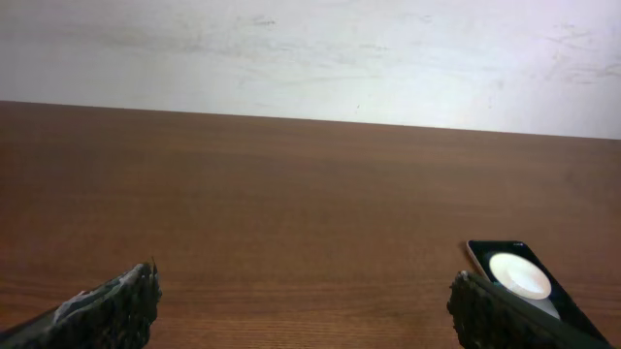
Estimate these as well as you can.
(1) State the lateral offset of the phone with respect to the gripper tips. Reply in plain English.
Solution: It's 208 mm to the right.
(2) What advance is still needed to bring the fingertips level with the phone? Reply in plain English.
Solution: Approx. 185 mm.
